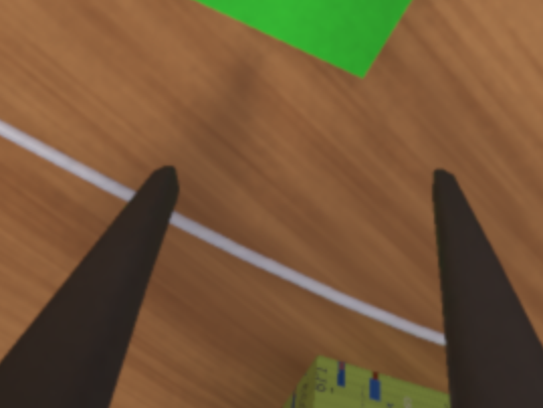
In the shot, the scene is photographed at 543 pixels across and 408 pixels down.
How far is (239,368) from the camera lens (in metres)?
0.317

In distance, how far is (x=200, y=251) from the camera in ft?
0.899

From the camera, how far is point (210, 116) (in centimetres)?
23.4

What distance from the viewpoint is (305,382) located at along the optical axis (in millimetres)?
308
